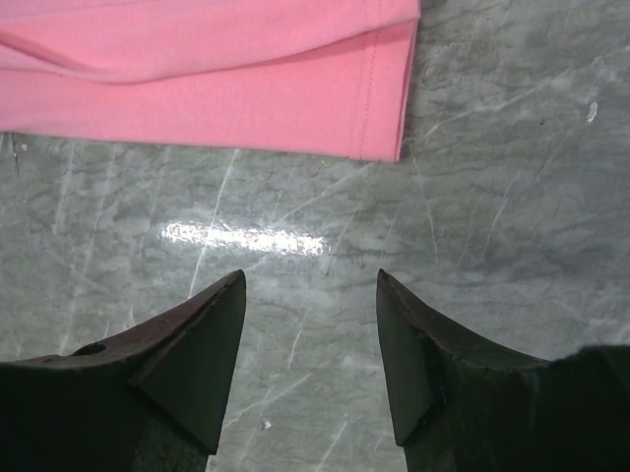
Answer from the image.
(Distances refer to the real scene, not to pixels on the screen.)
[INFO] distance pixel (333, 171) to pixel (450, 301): 10 cm
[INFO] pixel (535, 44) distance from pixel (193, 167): 19 cm
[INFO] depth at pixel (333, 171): 21 cm
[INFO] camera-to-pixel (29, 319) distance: 29 cm
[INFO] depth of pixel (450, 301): 21 cm
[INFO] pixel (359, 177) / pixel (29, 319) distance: 27 cm
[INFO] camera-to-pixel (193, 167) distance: 23 cm
